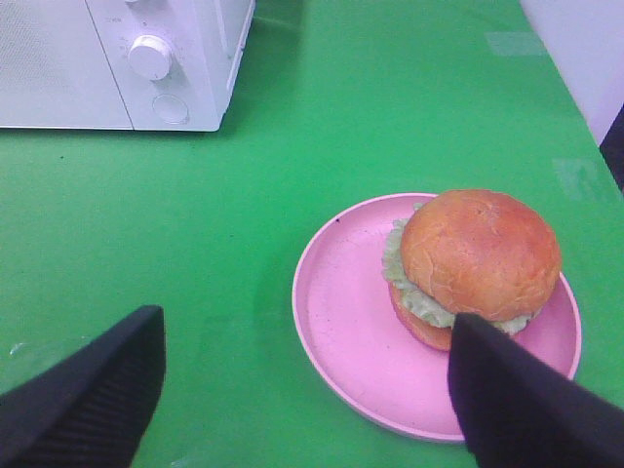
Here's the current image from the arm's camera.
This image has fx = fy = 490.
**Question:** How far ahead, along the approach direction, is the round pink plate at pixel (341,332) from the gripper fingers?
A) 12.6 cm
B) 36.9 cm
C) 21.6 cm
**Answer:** C)

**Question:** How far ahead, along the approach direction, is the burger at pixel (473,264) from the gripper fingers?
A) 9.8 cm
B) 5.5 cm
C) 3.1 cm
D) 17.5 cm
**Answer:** D)

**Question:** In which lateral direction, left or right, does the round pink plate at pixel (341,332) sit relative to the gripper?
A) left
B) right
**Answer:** B)

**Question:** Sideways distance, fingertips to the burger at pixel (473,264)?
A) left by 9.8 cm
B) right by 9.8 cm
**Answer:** B)

